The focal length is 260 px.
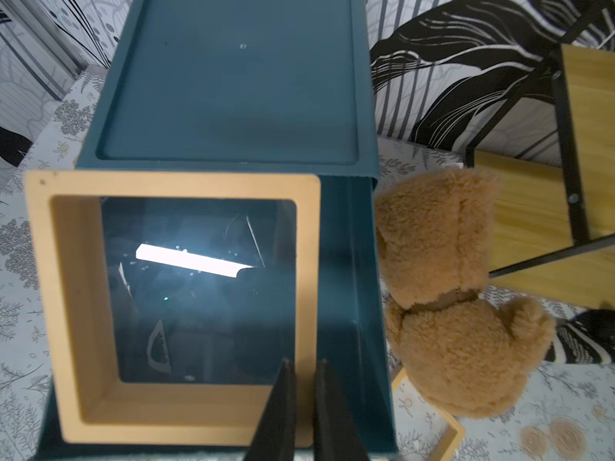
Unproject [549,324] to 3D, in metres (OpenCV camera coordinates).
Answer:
(0.216, 0.078, 0.232)

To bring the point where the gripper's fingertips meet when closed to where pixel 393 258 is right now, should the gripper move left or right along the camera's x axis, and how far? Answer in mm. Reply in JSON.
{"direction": "right", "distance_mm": 96}

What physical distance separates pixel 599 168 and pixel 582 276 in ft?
0.71

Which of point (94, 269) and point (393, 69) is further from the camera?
point (393, 69)

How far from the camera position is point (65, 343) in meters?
0.09

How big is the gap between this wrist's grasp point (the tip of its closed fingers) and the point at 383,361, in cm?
6.8

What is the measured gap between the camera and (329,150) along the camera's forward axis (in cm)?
16.2

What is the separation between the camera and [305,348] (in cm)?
8.8

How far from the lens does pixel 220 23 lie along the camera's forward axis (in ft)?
0.67

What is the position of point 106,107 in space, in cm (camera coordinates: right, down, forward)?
(-13.3, -7.6, 16.8)

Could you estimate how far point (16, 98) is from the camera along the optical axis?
0.44 meters

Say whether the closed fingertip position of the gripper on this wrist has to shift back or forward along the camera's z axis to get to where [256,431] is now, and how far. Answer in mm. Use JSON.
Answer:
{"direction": "back", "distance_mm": 32}

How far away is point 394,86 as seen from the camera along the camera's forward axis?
1.236ft

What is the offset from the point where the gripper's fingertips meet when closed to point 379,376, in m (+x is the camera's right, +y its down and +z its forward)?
(0.043, 0.031, 0.059)

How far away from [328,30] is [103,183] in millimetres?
196

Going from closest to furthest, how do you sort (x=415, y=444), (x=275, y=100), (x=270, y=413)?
(x=270, y=413) < (x=275, y=100) < (x=415, y=444)

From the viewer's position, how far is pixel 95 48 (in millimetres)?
461

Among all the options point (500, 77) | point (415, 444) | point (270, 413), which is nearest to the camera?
point (270, 413)

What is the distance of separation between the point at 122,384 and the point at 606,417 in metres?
0.51

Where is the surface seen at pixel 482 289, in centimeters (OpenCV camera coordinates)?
(18.0, 5.7, 26.7)

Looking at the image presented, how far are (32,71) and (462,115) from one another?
2.384 ft

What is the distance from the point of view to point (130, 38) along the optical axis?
189 mm

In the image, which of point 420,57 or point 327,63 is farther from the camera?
point 420,57

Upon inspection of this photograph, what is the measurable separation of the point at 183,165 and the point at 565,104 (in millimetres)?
341

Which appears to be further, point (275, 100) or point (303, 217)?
point (275, 100)

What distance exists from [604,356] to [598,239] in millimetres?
231

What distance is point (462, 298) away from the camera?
0.865 ft
